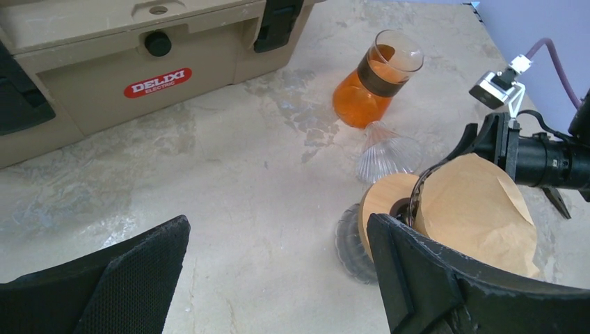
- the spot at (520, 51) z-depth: 0.715 m.
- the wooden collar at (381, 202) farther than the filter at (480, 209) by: 0.077 m.
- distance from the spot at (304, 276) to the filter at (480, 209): 0.214 m.
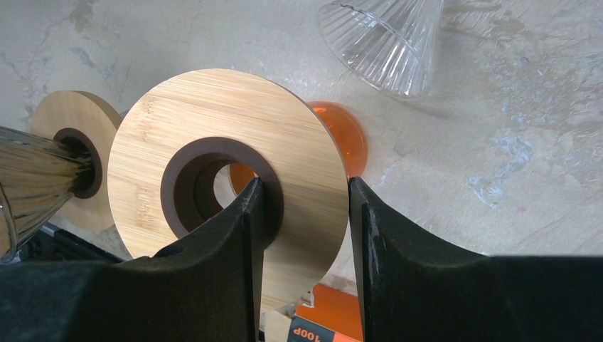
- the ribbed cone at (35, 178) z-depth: 0.213 m.
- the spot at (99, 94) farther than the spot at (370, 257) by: 0.280 m.
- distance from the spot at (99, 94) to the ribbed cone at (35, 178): 0.207 m.
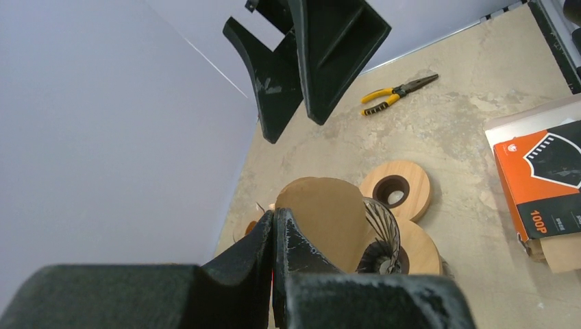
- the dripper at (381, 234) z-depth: 0.317 m.
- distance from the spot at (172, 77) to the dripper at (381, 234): 0.681 m.
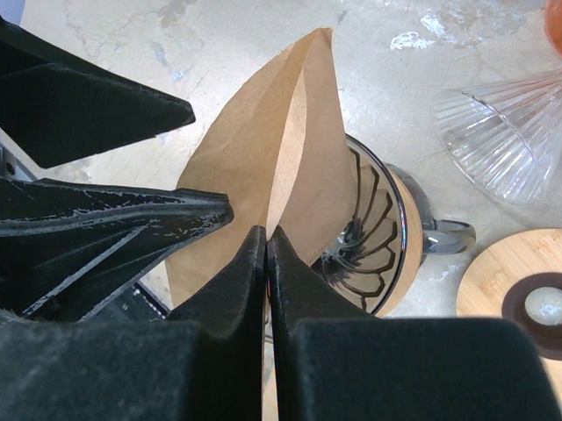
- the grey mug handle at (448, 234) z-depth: 0.240 m.
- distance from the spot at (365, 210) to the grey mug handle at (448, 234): 0.081 m.
